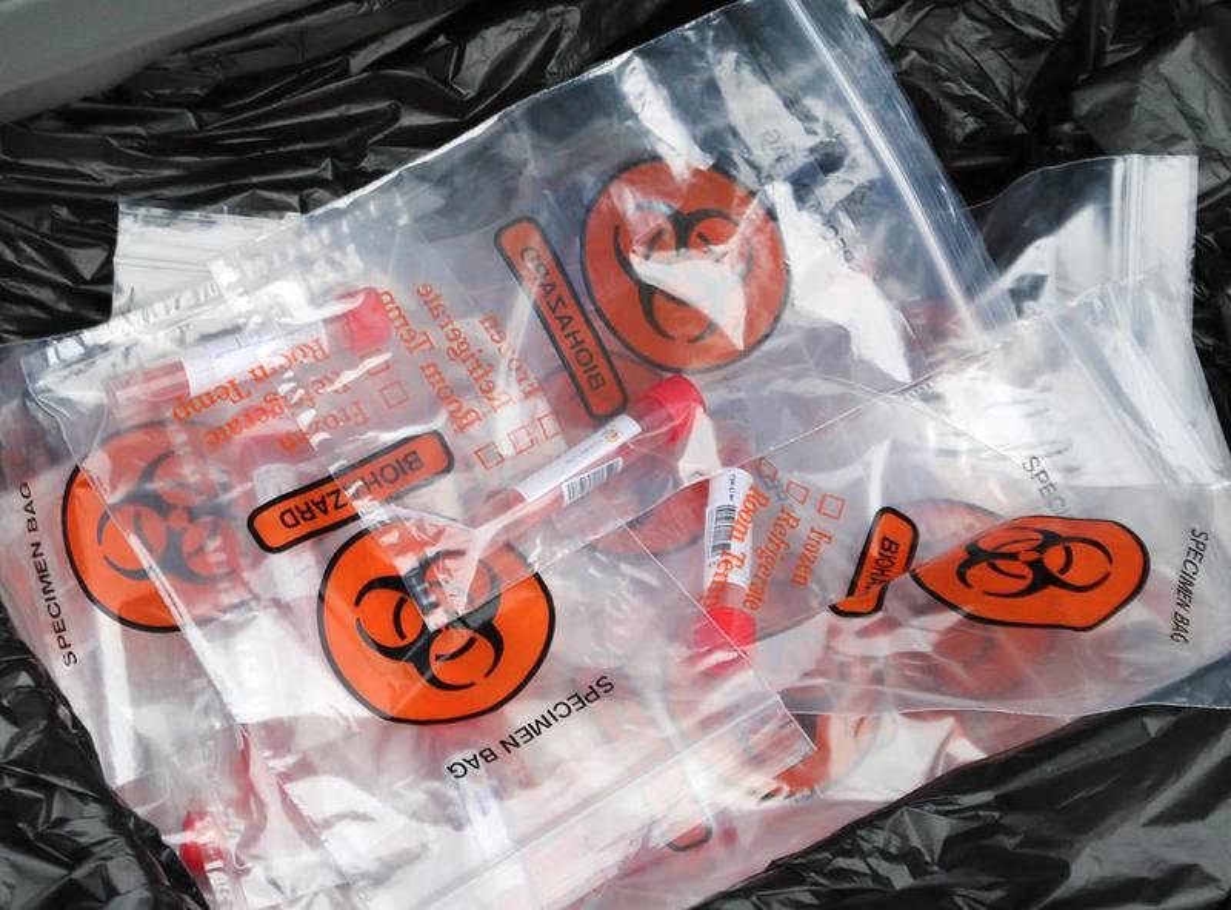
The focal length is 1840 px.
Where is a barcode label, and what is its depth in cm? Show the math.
Position in the image: (582, 462)
Endpoints: (525, 499), (639, 425)
Size in the image = √((639 - 525)² + (499 - 425)²) = 136 px
Real size ≈ 3.7 cm
Depth = focal length × real size / size in the image = 1840 × 3.7 / 136 = 50.1 cm
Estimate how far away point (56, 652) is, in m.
0.515
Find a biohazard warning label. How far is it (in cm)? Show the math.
Position in the image: (345, 487)
Endpoints: (253, 536), (448, 447)
Size in the image = √((448 - 253)² + (536 - 447)²) = 214 px
Real size ≈ 6.0 cm
Depth = focal length × real size / size in the image = 1840 × 6.0 / 214 = 51.6 cm
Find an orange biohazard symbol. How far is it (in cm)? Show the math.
Position in the image: (1040, 572)
Endpoints: (917, 581), (1148, 565)
Size in the image = √((1148 - 917)² + (581 - 565)²) = 232 px
Real size ≈ 6.6 cm
Depth = focal length × real size / size in the image = 1840 × 6.6 / 232 = 52.3 cm
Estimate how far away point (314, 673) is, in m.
0.504
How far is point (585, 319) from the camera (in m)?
0.529
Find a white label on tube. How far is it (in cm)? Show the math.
Position in the image: (248, 353)
Endpoints: (183, 371), (323, 333)
Size in the image = √((323 - 183)² + (371 - 333)²) = 145 px
Real size ≈ 4.1 cm
Depth = focal length × real size / size in the image = 1840 × 4.1 / 145 = 52.0 cm
